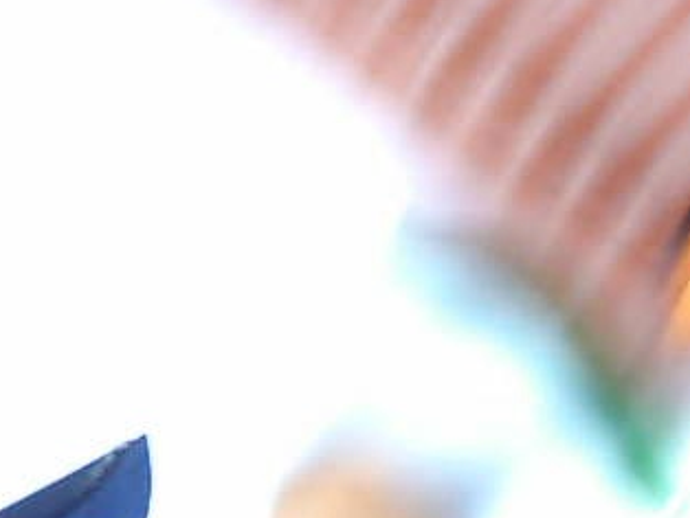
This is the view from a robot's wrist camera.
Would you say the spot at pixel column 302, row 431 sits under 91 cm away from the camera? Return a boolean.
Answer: True
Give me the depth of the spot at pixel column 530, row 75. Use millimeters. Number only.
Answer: 354
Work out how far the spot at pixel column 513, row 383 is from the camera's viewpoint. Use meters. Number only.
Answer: 0.37
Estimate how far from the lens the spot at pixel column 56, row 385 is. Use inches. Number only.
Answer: 16
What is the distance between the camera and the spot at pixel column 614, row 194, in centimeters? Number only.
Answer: 34
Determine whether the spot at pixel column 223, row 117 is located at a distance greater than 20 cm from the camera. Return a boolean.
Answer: True
